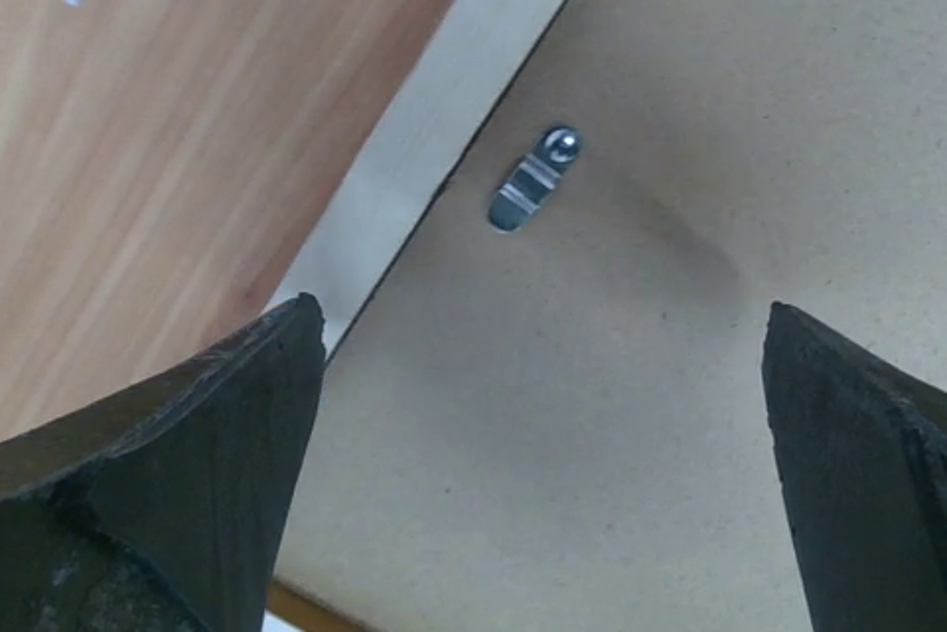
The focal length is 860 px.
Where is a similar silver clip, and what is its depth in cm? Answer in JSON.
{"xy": [535, 174], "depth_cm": 16.2}
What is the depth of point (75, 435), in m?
0.086
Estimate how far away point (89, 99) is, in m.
0.166
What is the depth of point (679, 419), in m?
0.182
